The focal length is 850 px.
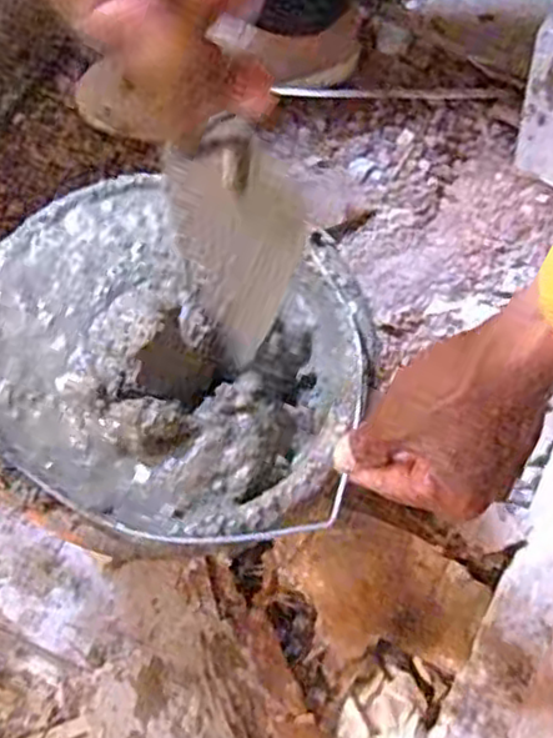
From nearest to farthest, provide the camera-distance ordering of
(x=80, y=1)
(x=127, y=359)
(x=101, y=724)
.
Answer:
(x=80, y=1), (x=127, y=359), (x=101, y=724)

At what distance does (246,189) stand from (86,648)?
363 millimetres

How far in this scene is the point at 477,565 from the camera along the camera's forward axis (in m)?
0.610

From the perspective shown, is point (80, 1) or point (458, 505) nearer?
point (80, 1)

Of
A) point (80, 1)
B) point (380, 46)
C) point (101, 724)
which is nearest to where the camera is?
point (80, 1)

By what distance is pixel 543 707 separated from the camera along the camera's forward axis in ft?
1.828

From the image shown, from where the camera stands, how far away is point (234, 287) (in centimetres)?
47.7

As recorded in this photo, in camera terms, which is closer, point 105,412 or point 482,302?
point 105,412

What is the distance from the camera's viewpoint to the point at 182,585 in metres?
0.605

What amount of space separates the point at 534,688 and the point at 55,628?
13.14 inches

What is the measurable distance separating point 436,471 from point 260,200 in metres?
0.156

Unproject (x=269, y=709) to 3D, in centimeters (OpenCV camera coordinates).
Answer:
(-0.5, 23.2, 56.9)

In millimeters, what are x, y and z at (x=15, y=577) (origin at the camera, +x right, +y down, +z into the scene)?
(-195, 155, 611)

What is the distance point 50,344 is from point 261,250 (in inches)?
6.31

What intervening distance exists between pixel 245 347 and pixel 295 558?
0.598ft

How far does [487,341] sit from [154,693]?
35.0cm

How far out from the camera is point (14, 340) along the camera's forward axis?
521 millimetres

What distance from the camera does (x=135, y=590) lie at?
61.1cm

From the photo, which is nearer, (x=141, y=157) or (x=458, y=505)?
(x=458, y=505)

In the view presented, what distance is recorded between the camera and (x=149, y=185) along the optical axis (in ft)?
1.861

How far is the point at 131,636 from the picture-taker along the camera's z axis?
59.8 cm

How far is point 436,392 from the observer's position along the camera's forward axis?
39.6 centimetres

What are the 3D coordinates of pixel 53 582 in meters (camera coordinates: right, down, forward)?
(-0.166, 0.159, 0.613)
